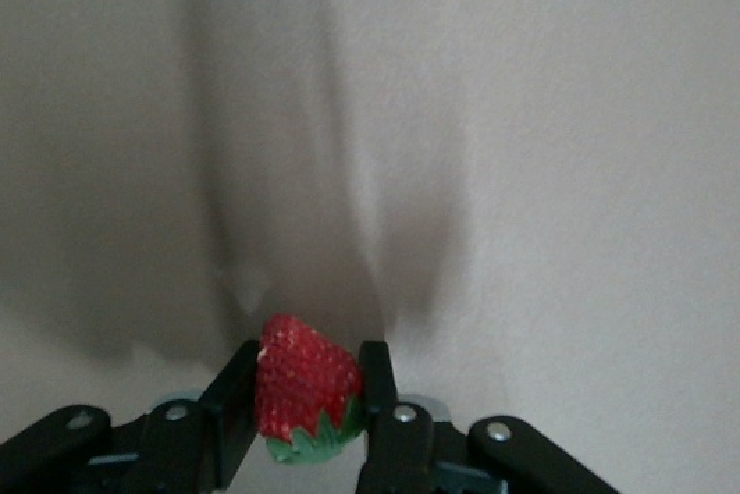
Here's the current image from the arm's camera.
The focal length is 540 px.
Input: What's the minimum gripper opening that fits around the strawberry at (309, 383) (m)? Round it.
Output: 0.03 m
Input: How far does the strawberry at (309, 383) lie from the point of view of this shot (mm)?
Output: 129 mm
